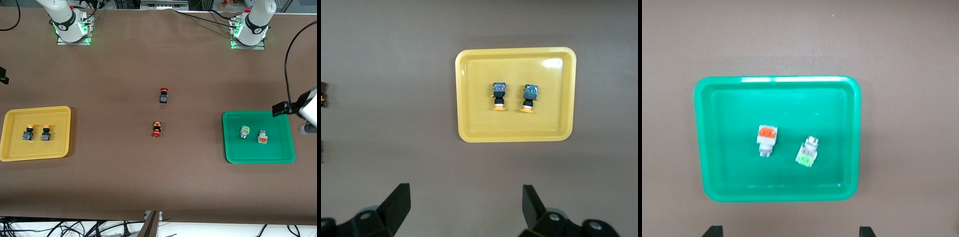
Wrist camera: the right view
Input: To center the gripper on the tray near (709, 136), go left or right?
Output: Left.
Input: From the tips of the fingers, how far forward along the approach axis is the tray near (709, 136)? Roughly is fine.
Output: Approx. 32 cm.
